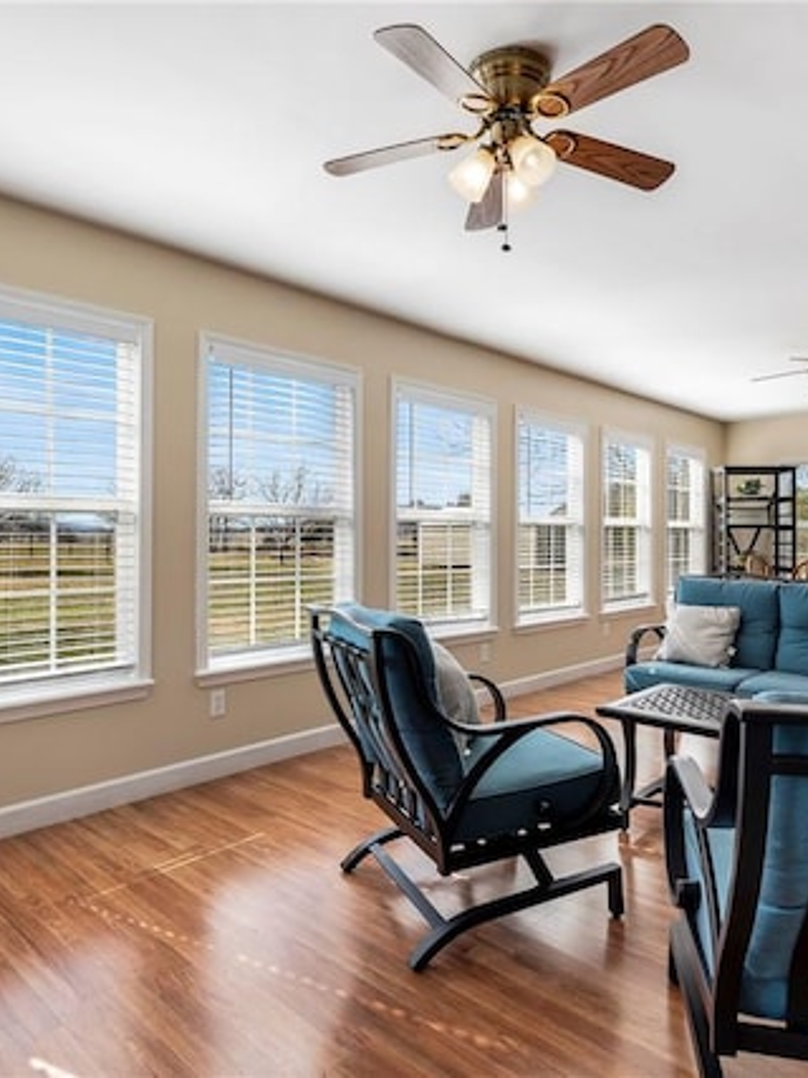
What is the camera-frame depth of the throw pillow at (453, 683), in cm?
250.2
